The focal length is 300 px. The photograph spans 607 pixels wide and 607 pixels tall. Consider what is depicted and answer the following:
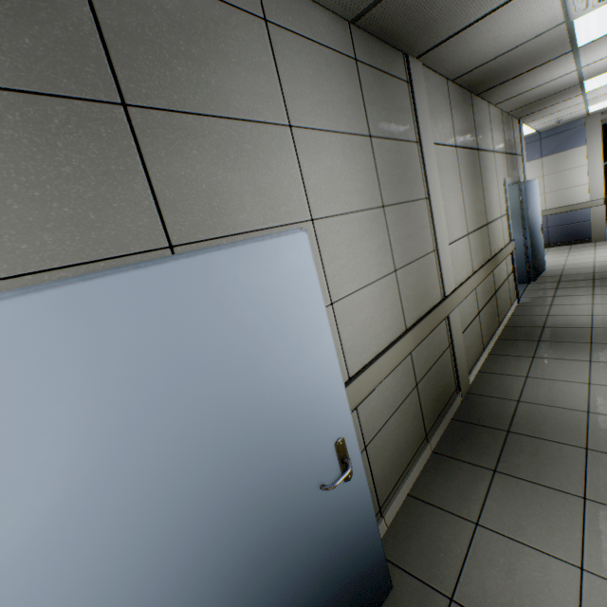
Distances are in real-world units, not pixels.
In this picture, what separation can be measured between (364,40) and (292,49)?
867mm

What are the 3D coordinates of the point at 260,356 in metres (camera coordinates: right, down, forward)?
(-0.16, 0.20, 1.16)

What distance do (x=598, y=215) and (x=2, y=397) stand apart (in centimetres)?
1186

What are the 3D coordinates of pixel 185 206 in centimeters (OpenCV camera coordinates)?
(-45, -37, 117)

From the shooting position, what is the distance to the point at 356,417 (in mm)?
1904

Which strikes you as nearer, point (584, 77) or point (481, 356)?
point (481, 356)

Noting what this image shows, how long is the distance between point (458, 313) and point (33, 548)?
11.3 ft

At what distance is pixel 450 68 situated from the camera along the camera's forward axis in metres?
3.04

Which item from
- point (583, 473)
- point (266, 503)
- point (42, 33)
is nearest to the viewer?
point (42, 33)

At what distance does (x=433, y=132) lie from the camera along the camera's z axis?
300 cm

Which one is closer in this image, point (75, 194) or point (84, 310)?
point (84, 310)

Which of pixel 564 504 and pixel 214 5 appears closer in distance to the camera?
pixel 214 5

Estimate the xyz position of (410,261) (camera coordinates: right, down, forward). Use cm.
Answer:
(88, -35, 252)

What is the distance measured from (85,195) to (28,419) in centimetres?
65

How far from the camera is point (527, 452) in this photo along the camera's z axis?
2.38m

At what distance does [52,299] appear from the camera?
763mm

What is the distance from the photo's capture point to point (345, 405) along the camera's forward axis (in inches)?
57.9

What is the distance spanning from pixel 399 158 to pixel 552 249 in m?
9.10

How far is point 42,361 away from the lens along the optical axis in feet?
2.46

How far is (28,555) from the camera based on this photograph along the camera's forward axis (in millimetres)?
730

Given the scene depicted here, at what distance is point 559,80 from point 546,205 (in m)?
5.87

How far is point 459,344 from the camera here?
10.6 feet

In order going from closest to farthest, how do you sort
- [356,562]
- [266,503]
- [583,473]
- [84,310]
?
[84,310], [266,503], [356,562], [583,473]
